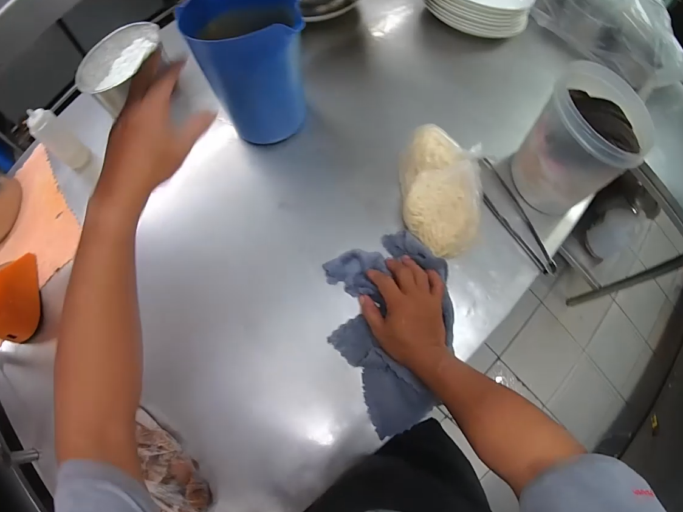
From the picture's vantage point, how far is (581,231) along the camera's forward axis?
1.239 meters

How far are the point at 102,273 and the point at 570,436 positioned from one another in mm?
469

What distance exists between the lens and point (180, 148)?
304mm

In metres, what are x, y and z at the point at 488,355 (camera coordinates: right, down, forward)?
(0.578, 0.385, 1.351)

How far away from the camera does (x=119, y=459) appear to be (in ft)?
0.819

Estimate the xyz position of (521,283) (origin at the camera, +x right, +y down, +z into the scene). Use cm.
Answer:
(28.7, 4.2, 54.7)

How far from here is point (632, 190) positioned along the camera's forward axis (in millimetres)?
1067

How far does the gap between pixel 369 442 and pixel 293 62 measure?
55.2 centimetres

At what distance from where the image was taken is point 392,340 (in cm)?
48.5

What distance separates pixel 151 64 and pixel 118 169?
114 millimetres

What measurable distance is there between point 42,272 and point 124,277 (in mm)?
507

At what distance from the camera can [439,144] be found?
52.1 centimetres

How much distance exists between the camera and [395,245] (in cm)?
56.0

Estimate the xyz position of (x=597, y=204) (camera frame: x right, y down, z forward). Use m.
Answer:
(0.975, -0.205, 1.173)

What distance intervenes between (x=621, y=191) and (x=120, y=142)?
1467 millimetres

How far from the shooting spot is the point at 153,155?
0.927 ft

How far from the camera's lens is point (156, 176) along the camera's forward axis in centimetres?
29.5

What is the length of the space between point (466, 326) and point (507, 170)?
278 millimetres
